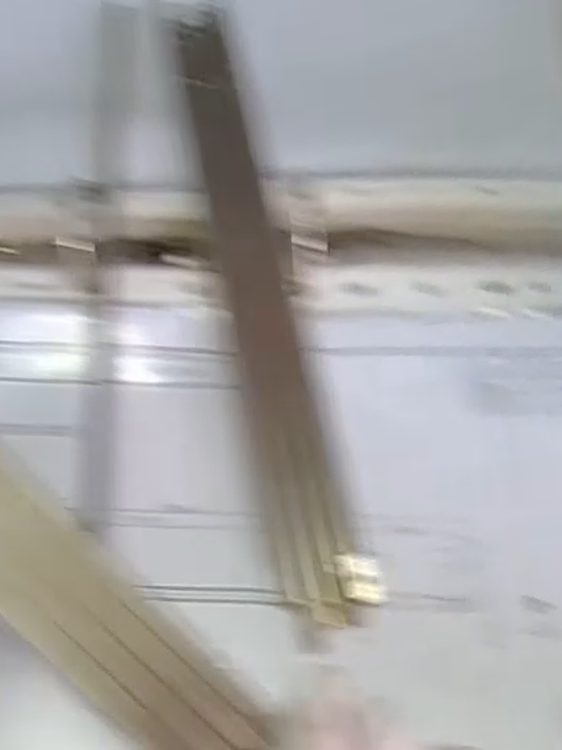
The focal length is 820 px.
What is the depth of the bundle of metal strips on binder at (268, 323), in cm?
29.2
